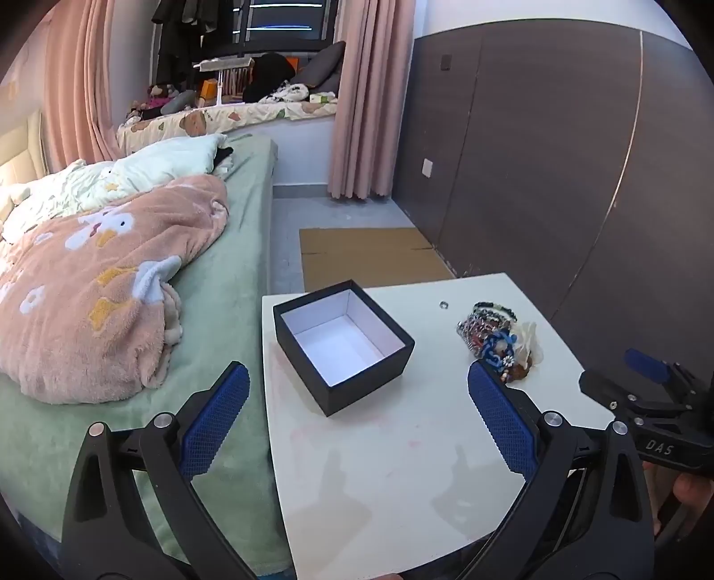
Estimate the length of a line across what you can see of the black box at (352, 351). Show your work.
Real span ≈ 13.0 cm
Endpoints: (316, 291), (375, 390)
Span in pixels = √((375 − 316)² + (390 − 291)²) = 115 px
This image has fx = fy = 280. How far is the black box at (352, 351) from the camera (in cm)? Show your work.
Distance from the camera = focal length × real span / span in pixels = 280 × 13.0 / 115 = 31.7 cm
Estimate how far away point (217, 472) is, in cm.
18.8
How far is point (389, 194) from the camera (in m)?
1.830
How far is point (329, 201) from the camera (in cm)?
178.7
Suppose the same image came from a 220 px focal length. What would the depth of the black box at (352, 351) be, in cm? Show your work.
Distance from the camera = focal length × real span / span in pixels = 220 × 13.0 / 115 = 24.9 cm
